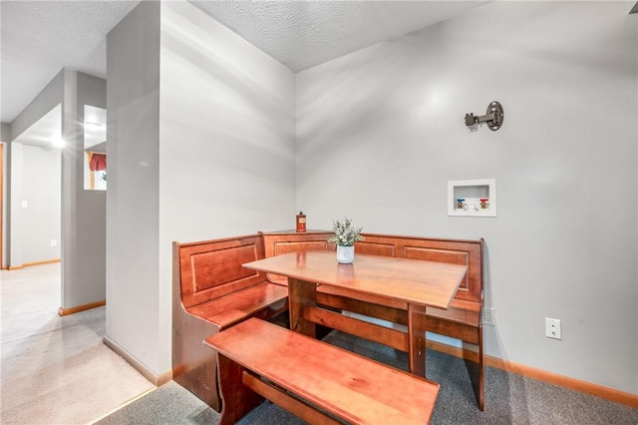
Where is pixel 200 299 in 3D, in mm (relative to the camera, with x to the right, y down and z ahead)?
(-853, 630, 1916)

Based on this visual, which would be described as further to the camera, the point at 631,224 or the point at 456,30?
the point at 456,30

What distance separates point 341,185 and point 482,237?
136 cm

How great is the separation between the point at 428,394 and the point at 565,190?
1.68 m

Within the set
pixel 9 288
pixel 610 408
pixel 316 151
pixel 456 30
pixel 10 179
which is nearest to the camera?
pixel 610 408

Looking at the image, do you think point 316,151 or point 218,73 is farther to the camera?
point 316,151

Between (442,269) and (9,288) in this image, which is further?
(9,288)

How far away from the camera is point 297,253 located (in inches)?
83.7

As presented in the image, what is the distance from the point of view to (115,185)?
2250 mm

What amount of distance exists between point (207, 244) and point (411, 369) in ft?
5.22

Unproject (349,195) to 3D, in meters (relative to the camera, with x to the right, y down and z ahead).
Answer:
(0.32, -0.18, 2.75)

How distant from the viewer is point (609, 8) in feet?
5.42

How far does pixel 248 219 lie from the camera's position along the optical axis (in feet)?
8.22

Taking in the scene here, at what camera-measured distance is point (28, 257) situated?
5.16 m

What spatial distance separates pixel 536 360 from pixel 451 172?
1497 mm

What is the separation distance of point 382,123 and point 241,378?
2312mm

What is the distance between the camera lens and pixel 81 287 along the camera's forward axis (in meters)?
3.08

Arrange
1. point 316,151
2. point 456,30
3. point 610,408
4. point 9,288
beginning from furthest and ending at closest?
point 9,288 → point 316,151 → point 456,30 → point 610,408

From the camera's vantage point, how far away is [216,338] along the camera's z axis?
58.1 inches

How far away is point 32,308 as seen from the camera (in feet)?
10.4

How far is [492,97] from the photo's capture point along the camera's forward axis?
201 cm

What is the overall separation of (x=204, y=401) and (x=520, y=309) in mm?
2282

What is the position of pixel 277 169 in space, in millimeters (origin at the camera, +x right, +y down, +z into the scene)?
(-445, -467, 2855)
